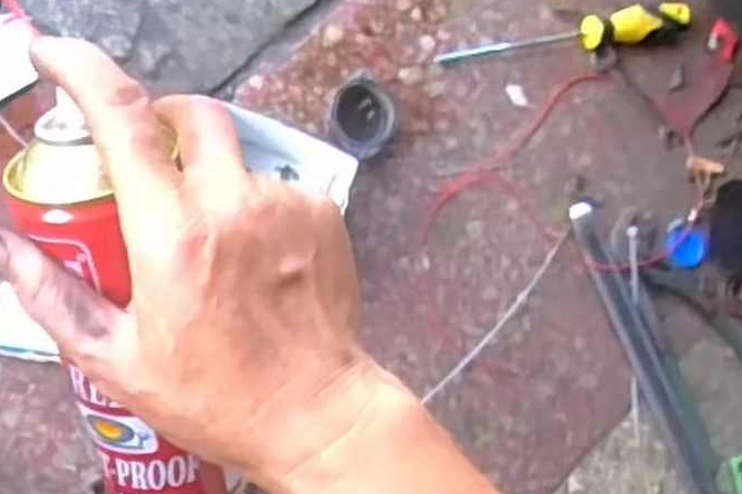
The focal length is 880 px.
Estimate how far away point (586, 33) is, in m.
0.75
